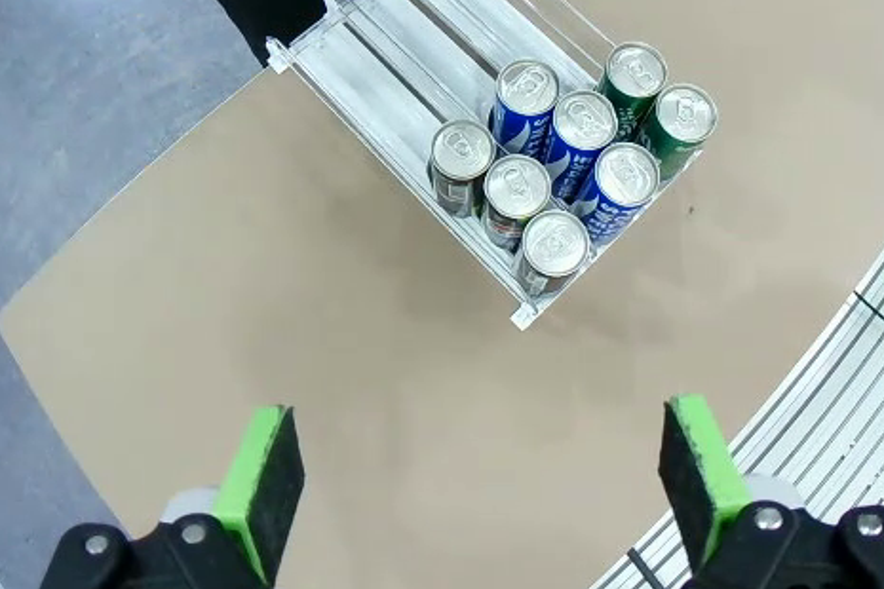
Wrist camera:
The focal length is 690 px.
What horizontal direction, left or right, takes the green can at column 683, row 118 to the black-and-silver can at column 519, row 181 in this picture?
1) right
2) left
2

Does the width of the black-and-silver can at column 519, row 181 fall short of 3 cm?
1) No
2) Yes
1

